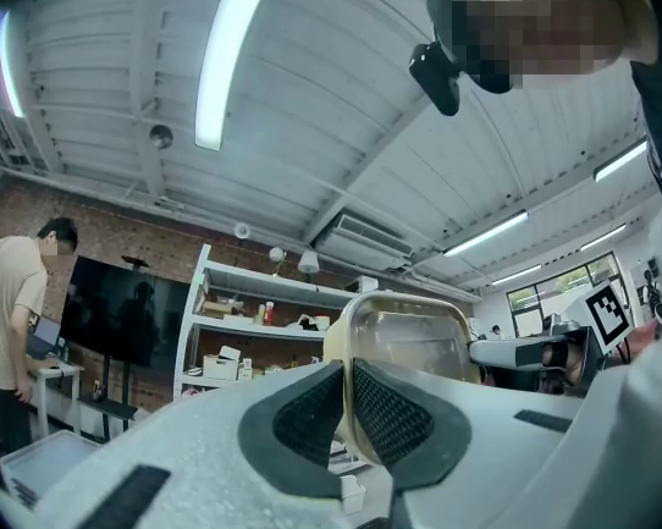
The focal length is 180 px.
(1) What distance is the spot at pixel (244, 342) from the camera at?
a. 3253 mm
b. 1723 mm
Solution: b
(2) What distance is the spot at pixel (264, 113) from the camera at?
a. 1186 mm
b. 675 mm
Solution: a
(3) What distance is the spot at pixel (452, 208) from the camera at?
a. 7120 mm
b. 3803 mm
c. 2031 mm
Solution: c
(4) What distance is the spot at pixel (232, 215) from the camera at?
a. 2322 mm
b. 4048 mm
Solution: a
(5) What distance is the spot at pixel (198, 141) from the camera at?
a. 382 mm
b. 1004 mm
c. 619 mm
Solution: b
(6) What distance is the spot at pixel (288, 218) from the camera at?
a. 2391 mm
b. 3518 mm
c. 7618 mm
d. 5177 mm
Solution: a
